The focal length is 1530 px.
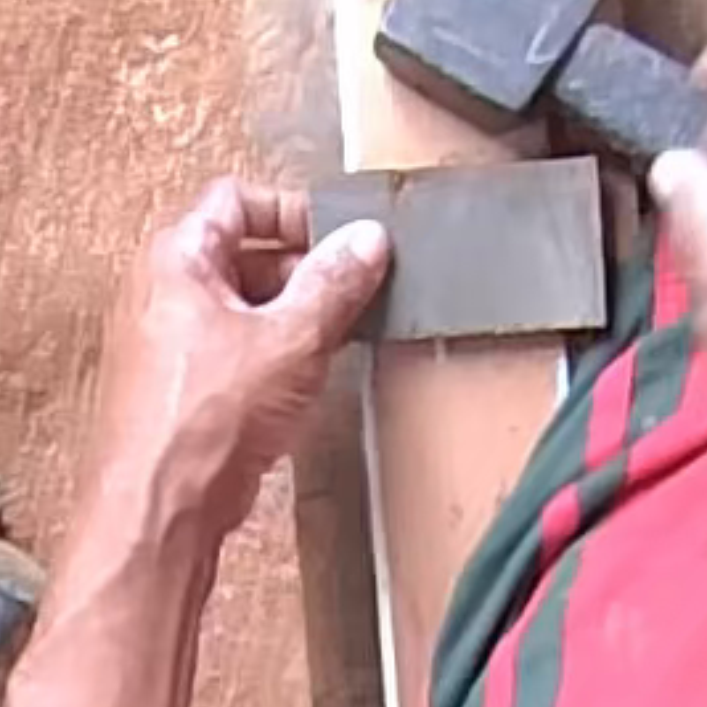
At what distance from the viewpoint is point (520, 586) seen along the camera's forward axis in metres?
0.525

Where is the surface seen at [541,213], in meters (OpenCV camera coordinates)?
(0.065, -0.049, 0.526)

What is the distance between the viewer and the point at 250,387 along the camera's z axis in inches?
18.53

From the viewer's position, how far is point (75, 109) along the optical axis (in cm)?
85.1

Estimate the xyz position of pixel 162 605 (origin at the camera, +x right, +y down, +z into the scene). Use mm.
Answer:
(-56, 73, 456)

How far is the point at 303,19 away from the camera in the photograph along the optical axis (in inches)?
23.39

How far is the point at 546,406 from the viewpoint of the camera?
1.777ft

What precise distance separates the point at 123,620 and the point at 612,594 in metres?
0.154

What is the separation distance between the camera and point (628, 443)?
0.524m

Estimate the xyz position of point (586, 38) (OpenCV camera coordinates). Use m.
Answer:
(0.079, -0.106, 0.511)

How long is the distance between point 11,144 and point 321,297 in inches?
15.46

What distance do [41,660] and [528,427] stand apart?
19.1 cm

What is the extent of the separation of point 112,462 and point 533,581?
5.96 inches

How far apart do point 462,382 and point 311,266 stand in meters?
0.073

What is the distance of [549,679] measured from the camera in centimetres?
49.2

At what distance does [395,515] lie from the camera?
54.8cm

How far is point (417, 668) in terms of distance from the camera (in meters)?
0.544
